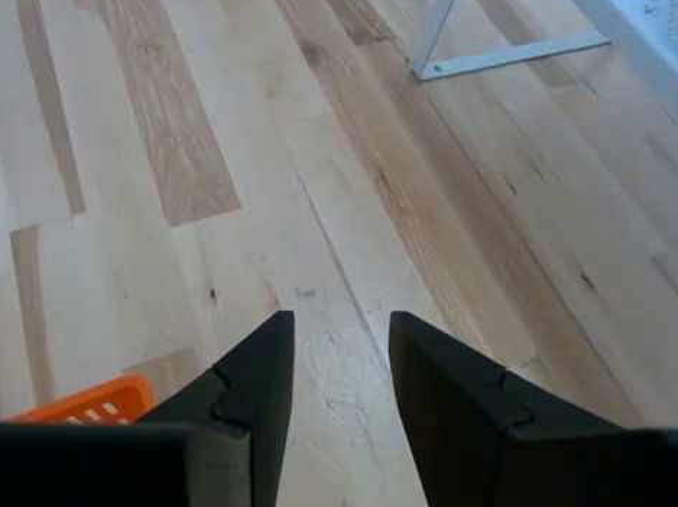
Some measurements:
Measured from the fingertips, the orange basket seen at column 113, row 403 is 0.131 m away.
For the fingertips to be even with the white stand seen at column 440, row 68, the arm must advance 0.302 m.
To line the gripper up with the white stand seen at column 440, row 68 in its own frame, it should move 0.100 m right and 0.059 m up.
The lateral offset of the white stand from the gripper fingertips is 0.100 m right.
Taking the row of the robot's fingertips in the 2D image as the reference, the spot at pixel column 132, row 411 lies below it.
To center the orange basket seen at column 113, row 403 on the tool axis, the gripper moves 0.088 m left and 0.073 m down.
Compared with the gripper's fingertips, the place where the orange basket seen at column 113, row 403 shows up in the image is lower.
